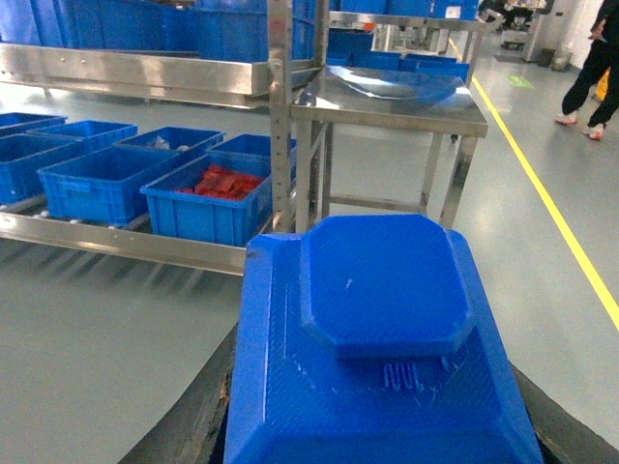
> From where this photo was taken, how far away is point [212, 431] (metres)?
0.062
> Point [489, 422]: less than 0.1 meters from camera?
Yes
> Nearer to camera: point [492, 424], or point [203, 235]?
point [492, 424]
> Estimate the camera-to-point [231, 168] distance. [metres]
1.603
